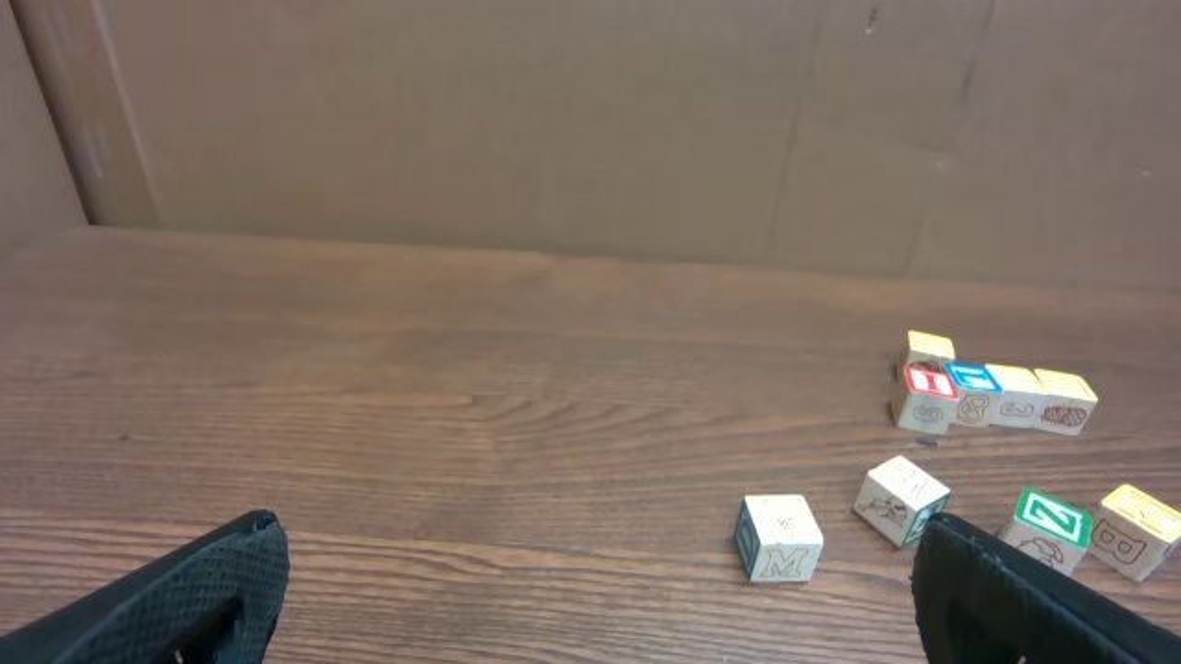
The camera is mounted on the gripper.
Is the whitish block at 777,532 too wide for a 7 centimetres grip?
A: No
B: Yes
A
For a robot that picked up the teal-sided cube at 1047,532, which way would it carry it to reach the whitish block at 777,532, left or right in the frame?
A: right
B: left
B
